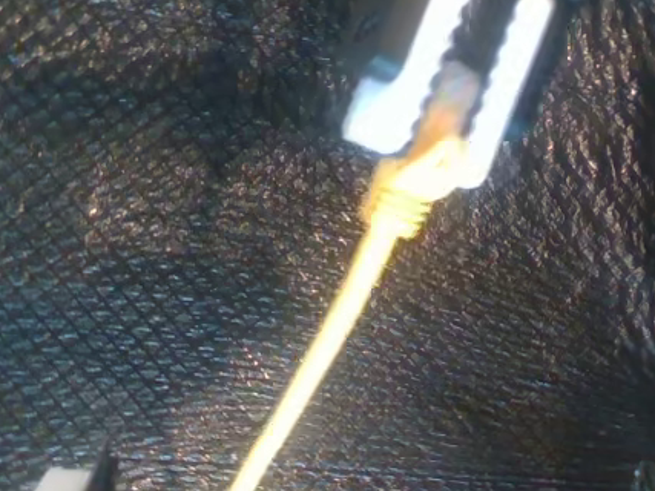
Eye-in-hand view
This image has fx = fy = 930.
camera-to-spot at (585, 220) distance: 0.497 meters
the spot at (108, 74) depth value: 0.451 meters
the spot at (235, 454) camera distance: 0.452 meters
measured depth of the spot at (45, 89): 0.446 meters
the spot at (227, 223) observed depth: 0.460 meters
